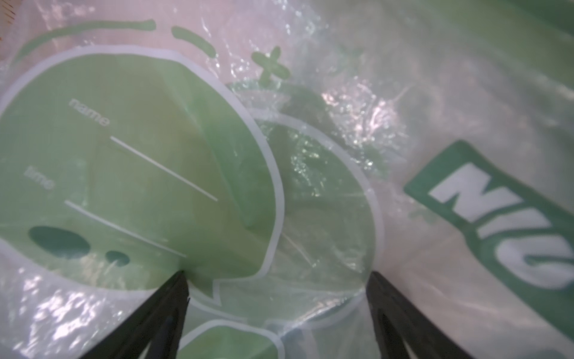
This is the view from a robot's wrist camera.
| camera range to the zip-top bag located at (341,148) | 4 inches |
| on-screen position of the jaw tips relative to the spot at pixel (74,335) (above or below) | above |
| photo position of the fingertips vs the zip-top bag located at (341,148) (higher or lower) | lower |
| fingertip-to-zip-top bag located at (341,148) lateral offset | right: 1 inch |
